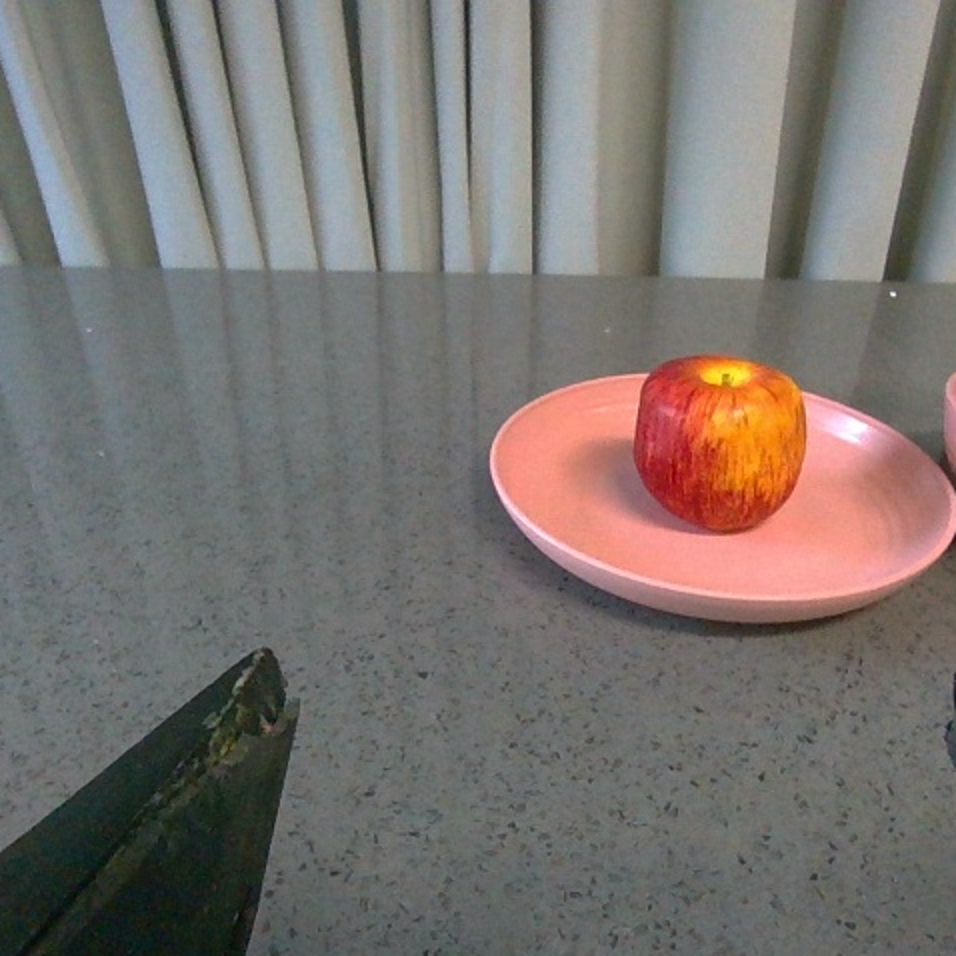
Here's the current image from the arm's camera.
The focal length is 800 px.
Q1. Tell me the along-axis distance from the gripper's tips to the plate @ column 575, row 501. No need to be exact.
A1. 224 millimetres.

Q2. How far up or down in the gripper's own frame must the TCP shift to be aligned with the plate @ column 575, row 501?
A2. Down 110 millimetres.

